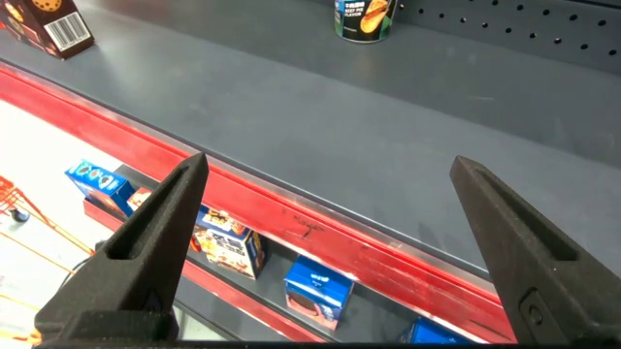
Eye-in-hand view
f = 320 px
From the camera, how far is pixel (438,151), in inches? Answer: 12in.
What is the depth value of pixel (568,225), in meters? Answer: 0.25m.
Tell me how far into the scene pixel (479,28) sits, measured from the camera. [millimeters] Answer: 394mm.
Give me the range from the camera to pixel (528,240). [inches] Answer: 3in.
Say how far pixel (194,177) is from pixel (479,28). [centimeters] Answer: 43cm.
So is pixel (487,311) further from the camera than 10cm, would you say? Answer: Yep.
